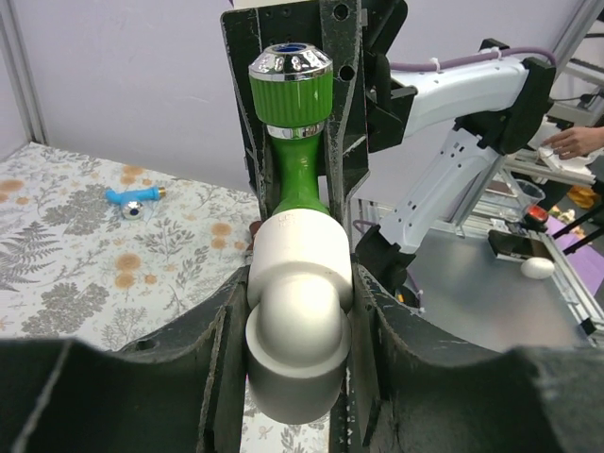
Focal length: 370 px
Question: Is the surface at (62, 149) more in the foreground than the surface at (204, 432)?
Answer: no

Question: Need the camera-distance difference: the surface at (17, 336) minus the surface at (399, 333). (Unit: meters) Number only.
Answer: 0.409

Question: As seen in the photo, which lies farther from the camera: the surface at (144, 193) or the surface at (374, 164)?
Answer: surface at (374, 164)

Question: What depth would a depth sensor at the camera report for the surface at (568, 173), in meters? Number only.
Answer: 1.220

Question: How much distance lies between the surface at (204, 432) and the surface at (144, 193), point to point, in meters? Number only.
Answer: 0.740

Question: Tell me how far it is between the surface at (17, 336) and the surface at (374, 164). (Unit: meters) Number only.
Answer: 0.726

